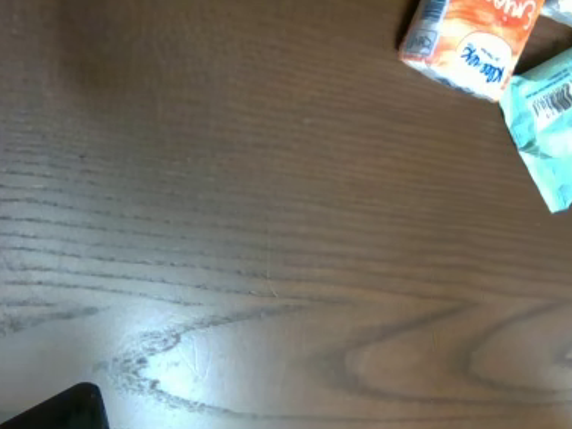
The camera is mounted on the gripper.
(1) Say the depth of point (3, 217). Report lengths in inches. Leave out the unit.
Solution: 8.5
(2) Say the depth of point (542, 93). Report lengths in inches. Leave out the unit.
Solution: 9.8
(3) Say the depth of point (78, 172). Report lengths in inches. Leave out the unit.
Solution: 8.6
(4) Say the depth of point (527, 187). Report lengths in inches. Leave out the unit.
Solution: 11.5
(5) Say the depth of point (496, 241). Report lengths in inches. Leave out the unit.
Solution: 11.7
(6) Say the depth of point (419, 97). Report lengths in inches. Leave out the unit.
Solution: 10.0
